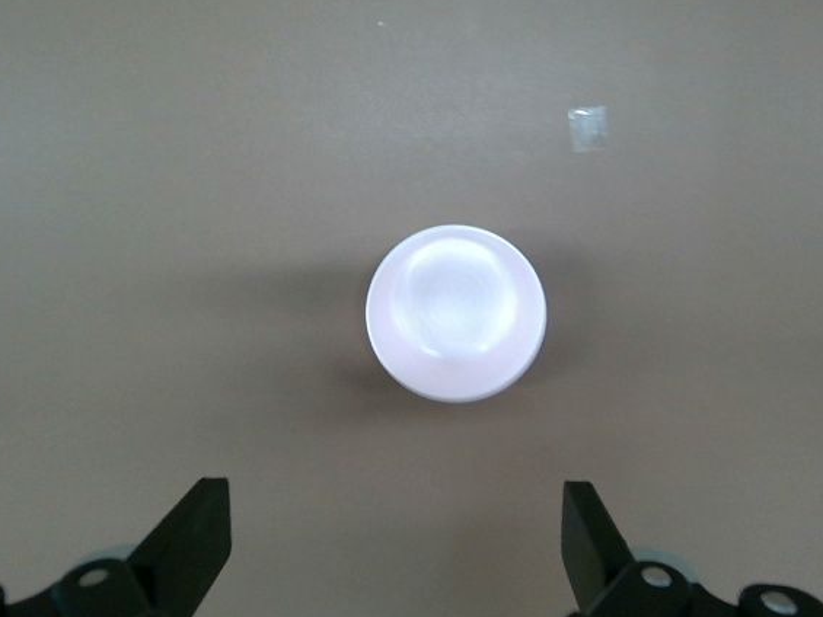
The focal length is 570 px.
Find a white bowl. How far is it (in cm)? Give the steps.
Position in the image: (456, 301)
Edges: (366, 313), (545, 313)
Apparent size = 545 - 366 = 179 px
Real size ≈ 12.3 cm
Depth = focal length × real size / apparent size = 570 × 12.3 / 179 = 39.2 cm
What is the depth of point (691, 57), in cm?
39.7
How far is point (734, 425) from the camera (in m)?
0.442
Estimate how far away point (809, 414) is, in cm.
44.0
